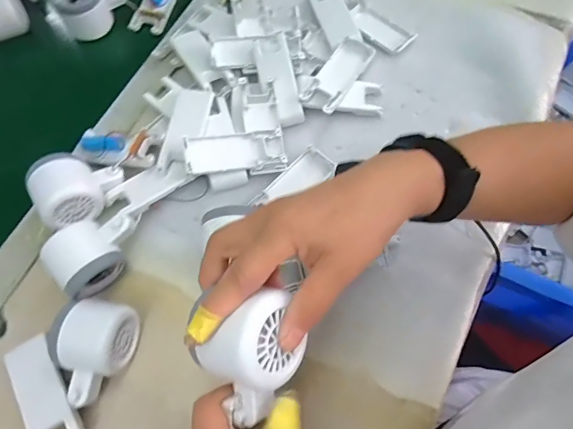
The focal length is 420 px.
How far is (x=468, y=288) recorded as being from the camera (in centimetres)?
40.5

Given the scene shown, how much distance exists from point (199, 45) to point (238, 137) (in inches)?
4.83

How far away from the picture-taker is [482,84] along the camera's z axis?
0.486m

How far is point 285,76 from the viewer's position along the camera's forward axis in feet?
1.507

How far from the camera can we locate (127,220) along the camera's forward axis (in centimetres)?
39.4

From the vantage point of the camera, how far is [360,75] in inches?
19.00

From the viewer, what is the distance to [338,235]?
0.243m

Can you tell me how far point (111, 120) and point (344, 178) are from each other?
1.077 ft

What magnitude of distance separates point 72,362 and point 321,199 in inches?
10.00

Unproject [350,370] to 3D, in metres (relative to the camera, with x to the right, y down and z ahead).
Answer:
(0.057, 0.140, 0.380)

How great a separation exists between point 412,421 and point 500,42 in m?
0.422

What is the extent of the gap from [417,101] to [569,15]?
0.734 feet

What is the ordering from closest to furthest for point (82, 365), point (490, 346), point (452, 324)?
point (82, 365)
point (452, 324)
point (490, 346)

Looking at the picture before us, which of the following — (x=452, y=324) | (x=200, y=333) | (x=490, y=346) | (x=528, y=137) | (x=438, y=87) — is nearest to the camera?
(x=200, y=333)

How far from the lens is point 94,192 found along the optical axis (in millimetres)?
411

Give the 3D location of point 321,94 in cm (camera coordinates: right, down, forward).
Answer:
(3.8, -13.0, 46.0)

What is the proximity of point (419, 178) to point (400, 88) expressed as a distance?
26.0cm

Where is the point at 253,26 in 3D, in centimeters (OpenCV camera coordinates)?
(-3.8, -21.8, 49.2)

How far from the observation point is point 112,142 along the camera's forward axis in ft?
1.464

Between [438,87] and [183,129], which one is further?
[438,87]

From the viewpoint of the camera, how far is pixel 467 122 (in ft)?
1.556

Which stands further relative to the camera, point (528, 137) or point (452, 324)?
point (452, 324)

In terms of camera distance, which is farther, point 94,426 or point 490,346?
point 490,346
